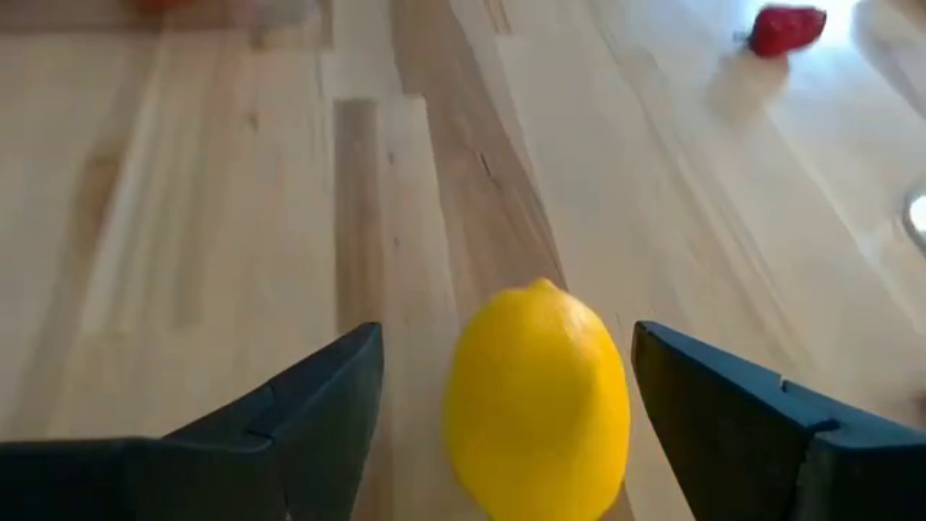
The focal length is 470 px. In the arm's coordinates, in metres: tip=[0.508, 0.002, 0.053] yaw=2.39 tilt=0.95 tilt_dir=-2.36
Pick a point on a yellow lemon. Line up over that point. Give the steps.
Yellow lemon: pixel (538, 398)
Going straight down, the gripper lands at: (510, 360)
Error right in the image ≈ 0.007 m
Error up in the image ≈ -0.009 m
Image right, in the arm's axes = (cos(yaw), sin(yaw)) = (cos(2.39), sin(2.39)) = (-0.731, 0.683)
Image up, in the arm's axes = (-sin(yaw), cos(yaw)) = (-0.683, -0.731)
Move = error right × image right + error up × image up = 0.007 × (-0.731, 0.683) + (-0.009) × (-0.683, -0.731) = (0.001, 0.011) m
Target = tip + move = (0.508, 0.002) + (0.001, 0.011) = (0.509, 0.013) m
Length of the move = √(0.001² + 0.011²) = 0.011 m
Lined up to begin with (within 0.02 m)? 0.011 < 0.02, so yes
